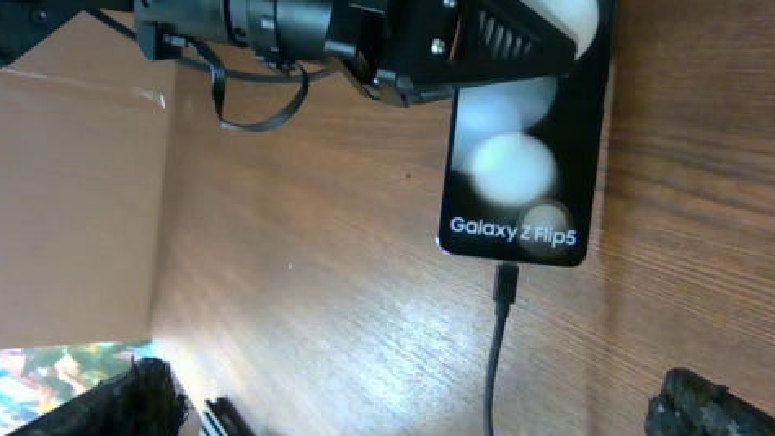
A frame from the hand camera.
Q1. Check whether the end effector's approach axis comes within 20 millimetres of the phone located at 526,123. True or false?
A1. false

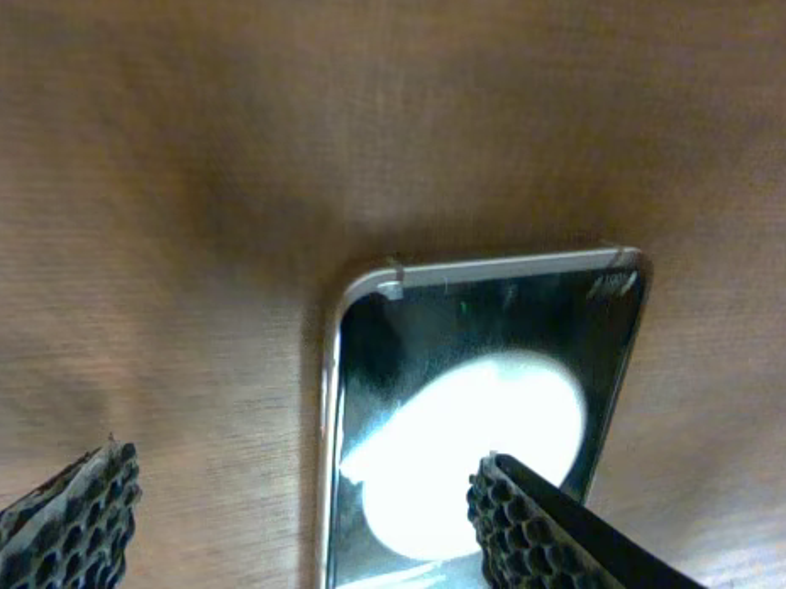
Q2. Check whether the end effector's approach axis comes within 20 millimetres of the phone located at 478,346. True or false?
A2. false

